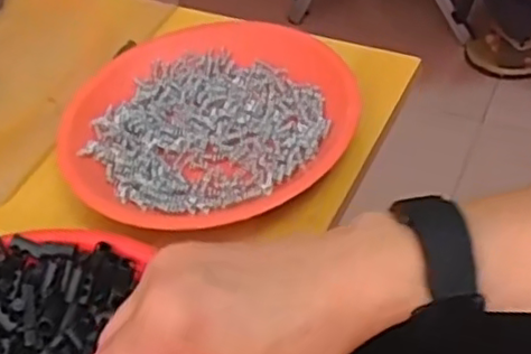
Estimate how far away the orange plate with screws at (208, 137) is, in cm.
48.8
